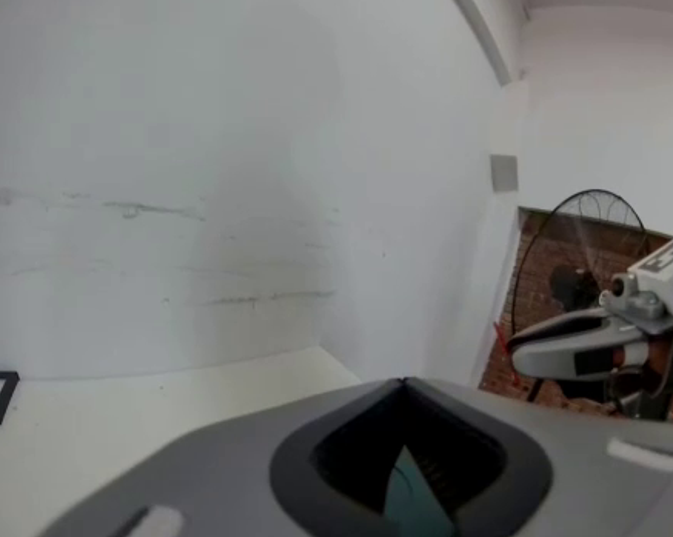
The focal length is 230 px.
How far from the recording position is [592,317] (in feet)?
0.42

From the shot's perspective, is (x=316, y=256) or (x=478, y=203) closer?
(x=316, y=256)

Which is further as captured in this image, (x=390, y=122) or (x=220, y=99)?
(x=390, y=122)

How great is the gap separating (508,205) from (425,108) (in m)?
0.79

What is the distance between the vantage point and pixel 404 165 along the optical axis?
0.62 metres

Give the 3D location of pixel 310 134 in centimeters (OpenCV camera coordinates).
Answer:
(-6.1, -26.8, 43.9)

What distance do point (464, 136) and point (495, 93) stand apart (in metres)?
0.52

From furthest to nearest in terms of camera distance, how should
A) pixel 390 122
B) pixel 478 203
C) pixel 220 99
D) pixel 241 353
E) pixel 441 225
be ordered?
pixel 478 203 > pixel 441 225 > pixel 390 122 > pixel 241 353 > pixel 220 99

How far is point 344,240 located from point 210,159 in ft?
1.08

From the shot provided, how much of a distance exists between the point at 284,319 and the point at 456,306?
95.1 centimetres

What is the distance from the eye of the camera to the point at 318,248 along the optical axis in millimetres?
525

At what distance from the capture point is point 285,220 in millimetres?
463

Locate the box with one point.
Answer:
[422, 533]

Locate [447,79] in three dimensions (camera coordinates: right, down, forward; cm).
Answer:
(35.7, -68.8, 62.6)

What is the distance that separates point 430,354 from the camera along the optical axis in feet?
3.42

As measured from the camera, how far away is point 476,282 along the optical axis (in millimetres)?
1135

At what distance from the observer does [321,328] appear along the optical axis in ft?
1.92

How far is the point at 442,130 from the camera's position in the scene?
68.3 centimetres
